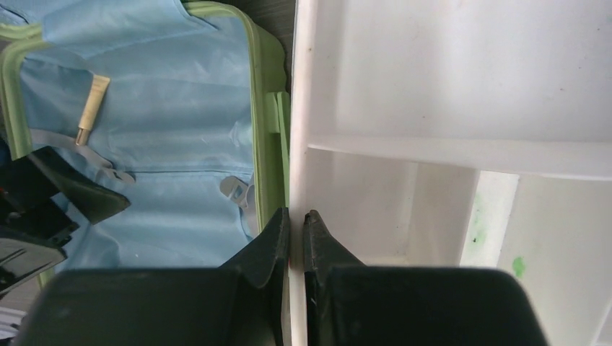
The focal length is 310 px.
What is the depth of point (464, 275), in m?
0.033
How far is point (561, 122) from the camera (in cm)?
19.1
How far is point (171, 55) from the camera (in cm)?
46.3
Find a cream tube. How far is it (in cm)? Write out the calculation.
Location: (100, 82)
Opposite edges: (81, 145), (102, 76)
Apparent size = sqrt((102 - 81)^2 + (145 - 76)^2) = 72 px
True size ≈ 12.4 cm
Distance = focal length * true size / apparent size = 310 * 12.4 / 72 = 53.4 cm
